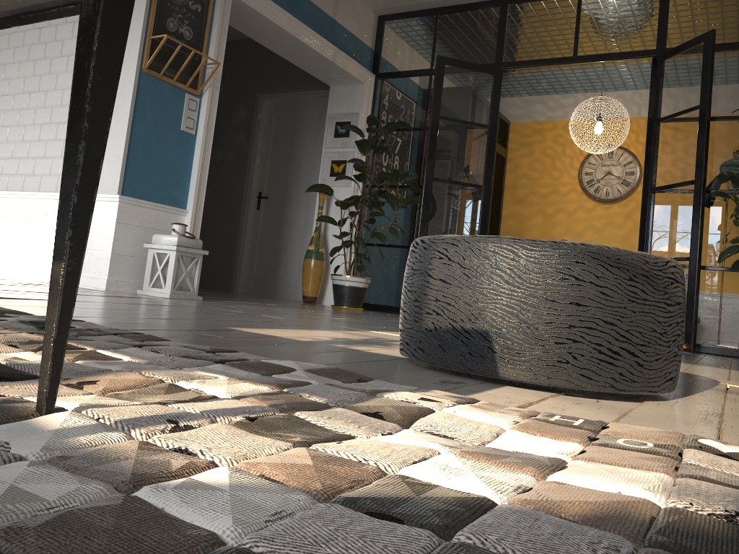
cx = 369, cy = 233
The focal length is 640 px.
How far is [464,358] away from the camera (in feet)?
4.78

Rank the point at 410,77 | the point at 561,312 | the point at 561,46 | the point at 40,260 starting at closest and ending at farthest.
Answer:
1. the point at 561,312
2. the point at 40,260
3. the point at 561,46
4. the point at 410,77

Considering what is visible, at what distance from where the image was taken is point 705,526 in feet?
1.69

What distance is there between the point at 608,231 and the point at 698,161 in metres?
3.26

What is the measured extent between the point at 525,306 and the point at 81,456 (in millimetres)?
1058

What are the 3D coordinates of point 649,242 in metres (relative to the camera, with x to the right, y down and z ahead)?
(2.17, 0.07, 4.95)

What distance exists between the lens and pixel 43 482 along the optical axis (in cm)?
44

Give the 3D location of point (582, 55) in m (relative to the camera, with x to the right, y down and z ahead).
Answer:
(1.82, -1.52, 5.46)

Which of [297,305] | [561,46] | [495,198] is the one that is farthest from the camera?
[495,198]

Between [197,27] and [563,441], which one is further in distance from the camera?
[197,27]

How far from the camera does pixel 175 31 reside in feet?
14.0

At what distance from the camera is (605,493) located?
57 cm

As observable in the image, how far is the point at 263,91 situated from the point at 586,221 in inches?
165

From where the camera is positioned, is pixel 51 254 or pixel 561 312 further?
pixel 51 254

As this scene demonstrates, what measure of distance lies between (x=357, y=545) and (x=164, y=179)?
162 inches

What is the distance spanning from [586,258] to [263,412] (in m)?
0.90

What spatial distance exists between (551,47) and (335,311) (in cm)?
301

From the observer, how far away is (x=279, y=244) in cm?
709

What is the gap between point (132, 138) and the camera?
4.02m

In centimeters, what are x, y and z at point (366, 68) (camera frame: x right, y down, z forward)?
(-3, -166, 642)

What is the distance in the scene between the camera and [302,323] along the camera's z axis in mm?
2910

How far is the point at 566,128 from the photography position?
26.7ft
